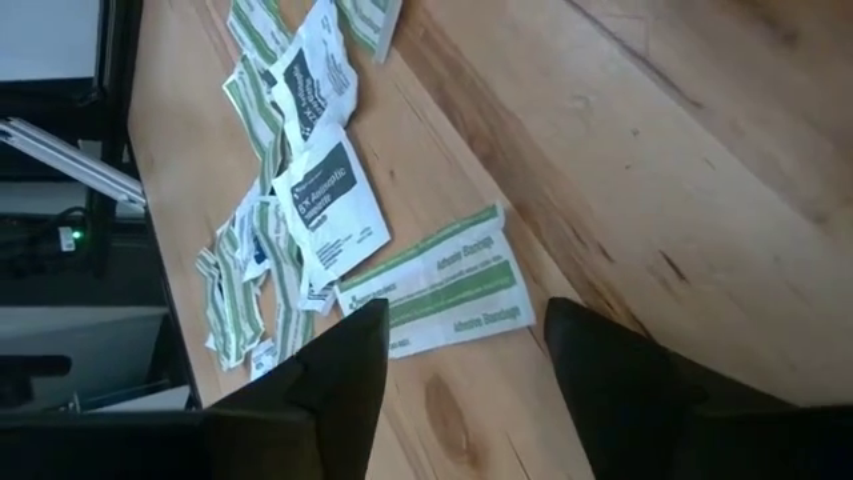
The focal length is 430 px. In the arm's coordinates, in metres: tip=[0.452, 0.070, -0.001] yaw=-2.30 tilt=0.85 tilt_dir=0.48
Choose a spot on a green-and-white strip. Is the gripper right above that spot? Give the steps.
Green-and-white strip: at (440, 283)
Where the gripper would land: (504, 306)
Offset right in the picture ≈ -0.023 m
Offset up in the picture ≈ 0.003 m
Picture right, in the arm's axes = (cos(yaw), sin(yaw)) = (cos(-2.30), sin(-2.30)) = (-0.666, -0.746)
Picture up, in the arm's axes = (-sin(yaw), cos(yaw)) = (0.746, -0.666)
Move = offset right * picture right + offset up * picture up = -0.023 * (-0.666, -0.746) + 0.003 * (0.746, -0.666) = (0.018, 0.015) m
New position = tip + move = (0.452, 0.070) + (0.018, 0.015) = (0.470, 0.085) m
Length of the move = sqrt(0.018^2 + 0.015^2) = 0.023 m
Lined up (within 0.02 m)? 0.023 >= 0.02, so no
